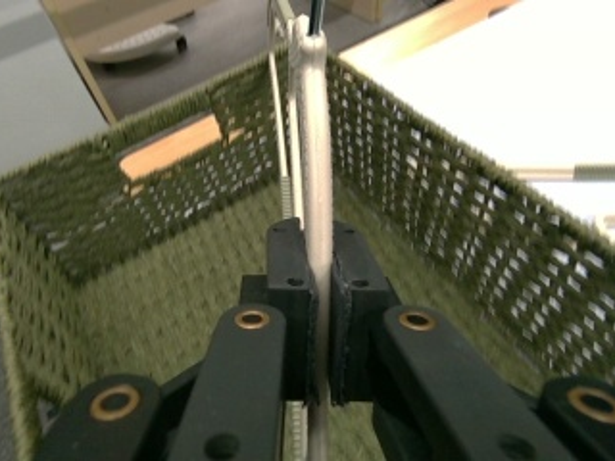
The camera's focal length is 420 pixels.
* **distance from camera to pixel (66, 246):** 0.31 metres
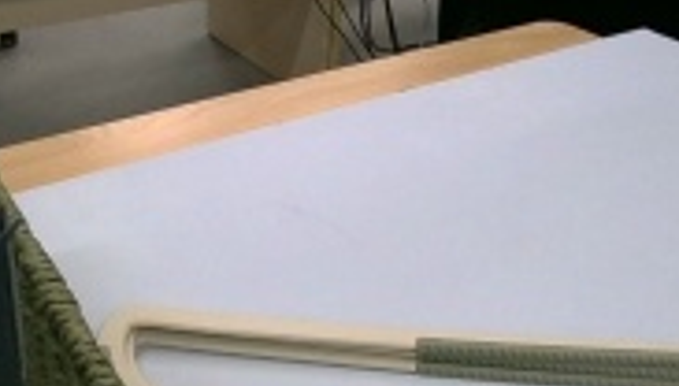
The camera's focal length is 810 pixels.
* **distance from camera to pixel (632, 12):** 1.35 metres
